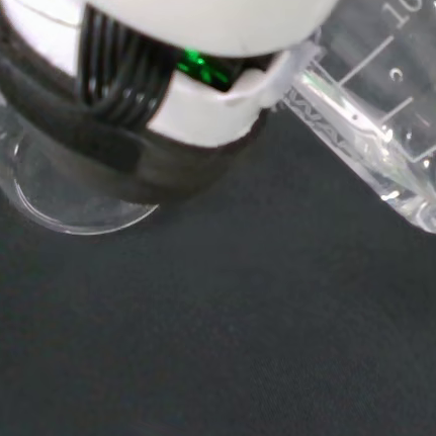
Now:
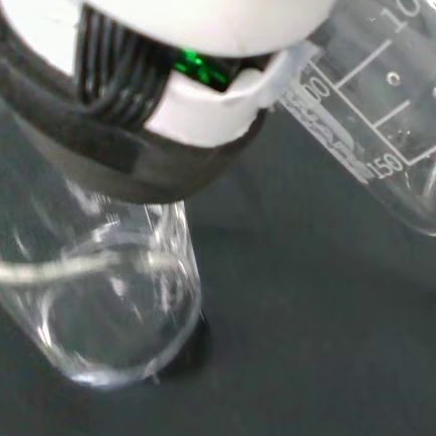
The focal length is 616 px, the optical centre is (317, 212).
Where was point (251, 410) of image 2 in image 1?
[223, 284]
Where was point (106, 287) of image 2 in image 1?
hidden
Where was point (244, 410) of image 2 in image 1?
[216, 283]
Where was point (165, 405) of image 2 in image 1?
[131, 269]
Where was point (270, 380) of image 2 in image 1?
[246, 258]
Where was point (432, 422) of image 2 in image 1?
[408, 315]
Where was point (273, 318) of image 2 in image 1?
[254, 197]
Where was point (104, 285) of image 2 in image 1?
hidden
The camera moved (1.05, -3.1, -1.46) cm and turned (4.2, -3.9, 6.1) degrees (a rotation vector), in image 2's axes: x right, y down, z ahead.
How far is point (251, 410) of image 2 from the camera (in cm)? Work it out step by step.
Match in image 1: (223, 284)
Lens distortion: small
With the camera's turn undone = (223, 284) rotated by (-4.2, 3.9, -6.1) degrees = (275, 337)
Parallax in y = 337 - 410 = -73 px
Pixels from centre = 337 - 212 = 125 px
Depth = (focal length * move down - pixels from centre * move ahead) / parallax = (616 * (-3.1) - 125 * (-1.46)) / (-73) = (-1909.6 - (-182.5)) / (-73) = -1727.1 / (-73) = 23.7 cm
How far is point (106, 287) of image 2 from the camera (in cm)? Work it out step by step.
Match in image 1: hidden, so can't triangulate
Estimated depth: about 26.1 cm
